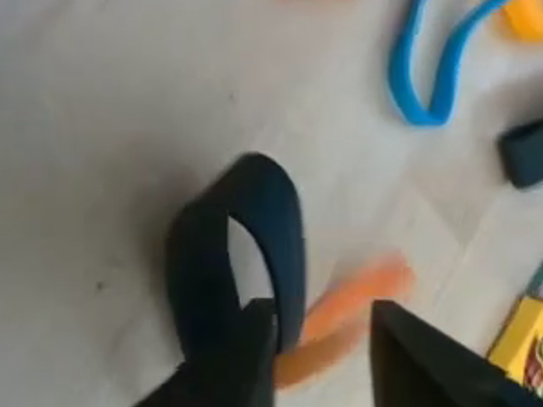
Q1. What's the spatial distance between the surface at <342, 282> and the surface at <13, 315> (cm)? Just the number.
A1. 8.6

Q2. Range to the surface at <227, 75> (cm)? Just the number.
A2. 12.4

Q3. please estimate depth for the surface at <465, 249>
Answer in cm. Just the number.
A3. 19.5

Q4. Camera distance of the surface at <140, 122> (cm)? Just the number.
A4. 11.4

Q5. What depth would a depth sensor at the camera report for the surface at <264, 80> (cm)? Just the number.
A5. 12.9

